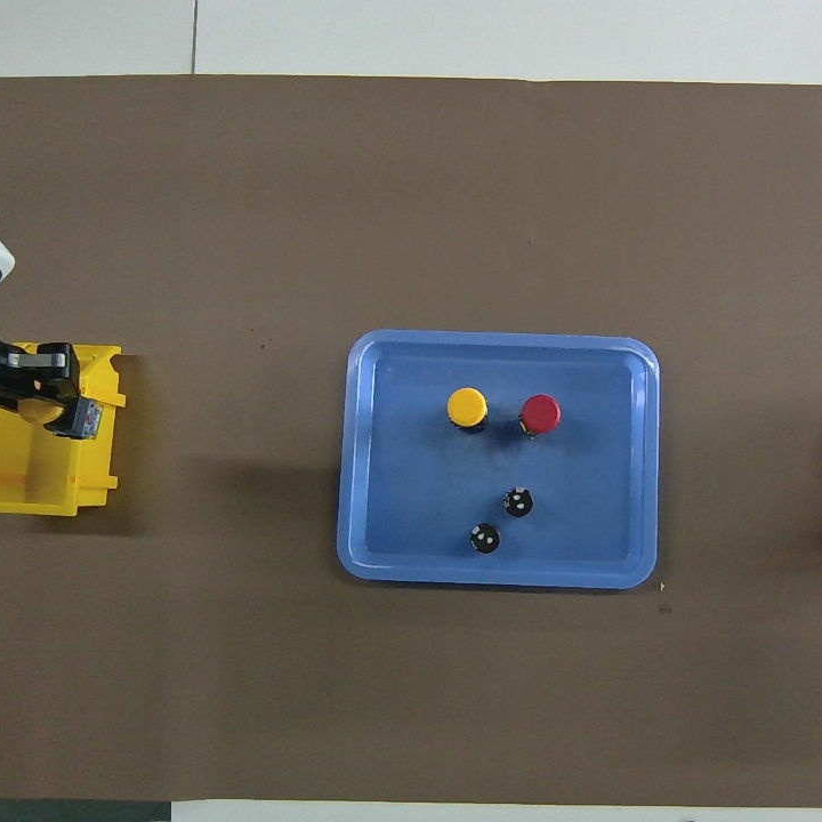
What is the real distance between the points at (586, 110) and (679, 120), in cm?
10.7
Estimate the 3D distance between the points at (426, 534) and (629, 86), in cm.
55.7
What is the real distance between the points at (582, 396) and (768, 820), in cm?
48.2
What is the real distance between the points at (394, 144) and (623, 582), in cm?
54.8
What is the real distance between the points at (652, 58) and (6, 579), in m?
0.922
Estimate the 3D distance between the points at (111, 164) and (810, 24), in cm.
81.9
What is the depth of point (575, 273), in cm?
88.0
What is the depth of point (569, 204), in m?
0.885
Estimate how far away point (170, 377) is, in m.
0.851
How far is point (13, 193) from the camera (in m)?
0.884
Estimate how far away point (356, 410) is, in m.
0.834
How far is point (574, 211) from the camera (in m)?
0.885
